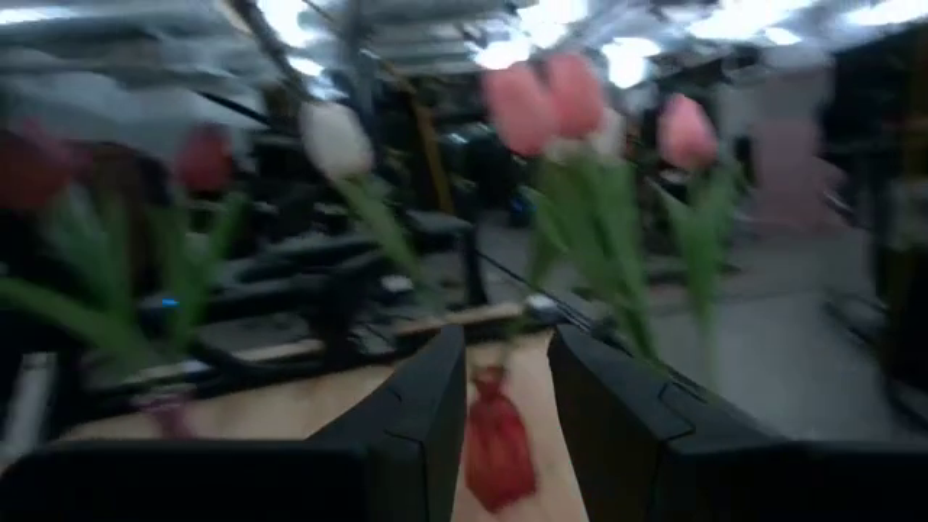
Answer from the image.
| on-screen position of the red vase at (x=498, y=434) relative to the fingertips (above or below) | below |
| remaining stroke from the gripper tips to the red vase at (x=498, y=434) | 8.5 in |
